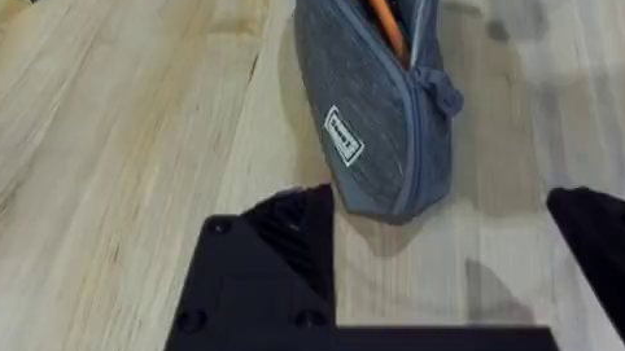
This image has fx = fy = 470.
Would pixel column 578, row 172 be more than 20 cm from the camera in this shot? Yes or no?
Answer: Yes.
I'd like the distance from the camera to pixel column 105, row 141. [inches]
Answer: 14.0 in from the camera.
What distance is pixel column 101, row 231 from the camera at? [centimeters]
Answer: About 32.2 cm.
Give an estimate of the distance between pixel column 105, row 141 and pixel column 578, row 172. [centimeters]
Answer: About 35.1 cm, straight-line.
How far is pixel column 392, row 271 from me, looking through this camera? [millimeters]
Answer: I'd say 308 mm.
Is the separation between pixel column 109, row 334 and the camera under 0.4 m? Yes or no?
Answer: Yes.
